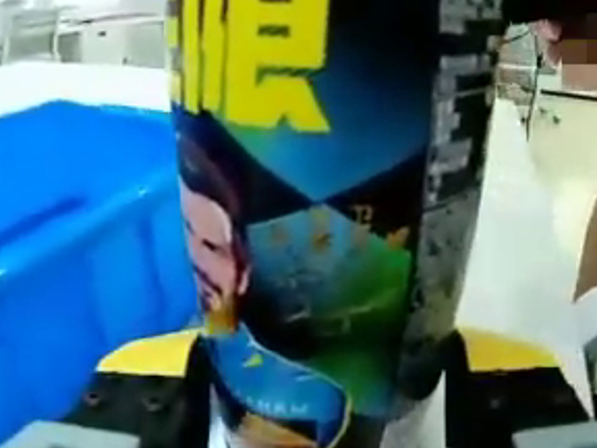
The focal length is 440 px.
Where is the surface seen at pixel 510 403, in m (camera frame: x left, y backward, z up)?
(-0.039, -0.072, -0.036)

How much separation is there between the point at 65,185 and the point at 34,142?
38mm

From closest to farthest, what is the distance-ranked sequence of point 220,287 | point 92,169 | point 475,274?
point 220,287 → point 475,274 → point 92,169

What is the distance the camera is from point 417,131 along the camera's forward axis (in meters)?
0.060

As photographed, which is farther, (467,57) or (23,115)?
(23,115)

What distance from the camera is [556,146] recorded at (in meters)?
2.503

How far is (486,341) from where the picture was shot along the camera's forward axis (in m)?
0.094

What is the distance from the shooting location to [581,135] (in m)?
2.668

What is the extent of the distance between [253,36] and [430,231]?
0.041m

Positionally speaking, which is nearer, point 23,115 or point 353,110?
point 353,110

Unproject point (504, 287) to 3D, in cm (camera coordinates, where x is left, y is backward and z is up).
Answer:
(-10.3, -20.5, -3.7)

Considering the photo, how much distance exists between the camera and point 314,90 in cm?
5.9

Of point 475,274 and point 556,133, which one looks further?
point 556,133

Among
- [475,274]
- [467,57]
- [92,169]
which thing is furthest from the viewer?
[92,169]

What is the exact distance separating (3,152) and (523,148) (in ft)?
1.424

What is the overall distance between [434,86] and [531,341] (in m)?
0.158

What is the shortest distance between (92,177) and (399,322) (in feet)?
0.794

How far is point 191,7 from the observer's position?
0.198ft

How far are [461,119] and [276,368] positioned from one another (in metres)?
0.057

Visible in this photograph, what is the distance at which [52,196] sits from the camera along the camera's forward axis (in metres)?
0.259

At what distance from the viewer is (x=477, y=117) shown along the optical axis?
0.063 meters

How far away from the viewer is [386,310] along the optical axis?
0.241ft

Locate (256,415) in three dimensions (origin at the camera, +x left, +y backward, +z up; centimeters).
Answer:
(1.0, -9.3, -4.4)
